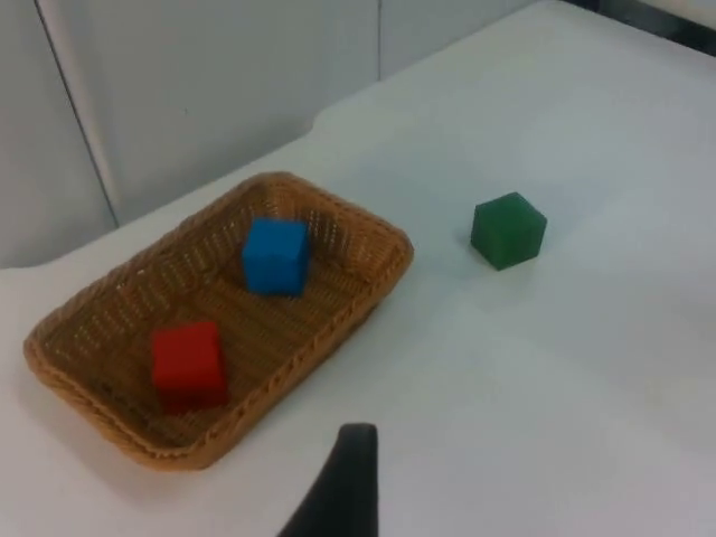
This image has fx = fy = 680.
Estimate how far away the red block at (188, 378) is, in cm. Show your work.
Physical span ≈ 6.5 cm
Edges: (180, 326), (194, 409)
Span in the image = √((194 − 180)² + (409 − 326)²) = 84 px
Depth = focal length × physical span ÷ span in the image = 680 × 6.5 ÷ 84 = 52.6 cm
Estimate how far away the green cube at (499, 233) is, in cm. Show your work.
Physical span ≈ 7.4 cm
Edges: (472, 243), (545, 217)
Span in the image = √((545 − 472)² + (243 − 217)²) = 77 px
Depth = focal length × physical span ÷ span in the image = 680 × 7.4 ÷ 77 = 65.4 cm
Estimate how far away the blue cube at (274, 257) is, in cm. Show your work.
Physical span ≈ 6.8 cm
Edges: (273, 295), (276, 220)
Span in the image = √((276 − 273)² + (295 − 220)²) = 75 px
Depth = focal length × physical span ÷ span in the image = 680 × 6.8 ÷ 75 = 61.7 cm
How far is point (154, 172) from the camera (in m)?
0.74
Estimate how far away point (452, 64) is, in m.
0.96
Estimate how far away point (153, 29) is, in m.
0.66
